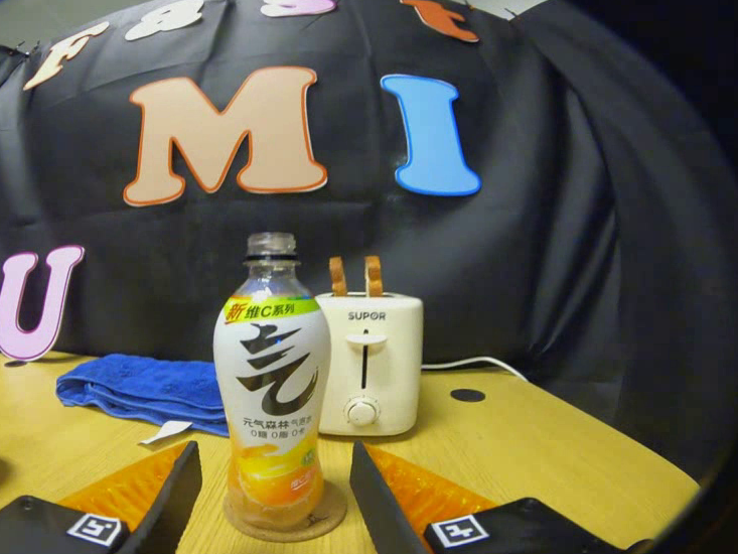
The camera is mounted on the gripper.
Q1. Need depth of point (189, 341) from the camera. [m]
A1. 0.552

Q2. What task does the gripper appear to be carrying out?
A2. Grasping or placing a drink bottle

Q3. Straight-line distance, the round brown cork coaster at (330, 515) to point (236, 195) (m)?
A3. 0.573

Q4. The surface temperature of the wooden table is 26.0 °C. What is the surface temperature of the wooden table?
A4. The surface temperature of the wooden table is 26.0 °C.

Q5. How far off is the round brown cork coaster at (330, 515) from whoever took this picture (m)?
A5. 0.172

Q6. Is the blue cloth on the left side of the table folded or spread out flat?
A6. The blue cloth is folded.

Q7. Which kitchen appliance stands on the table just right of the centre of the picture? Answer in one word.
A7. Toaster

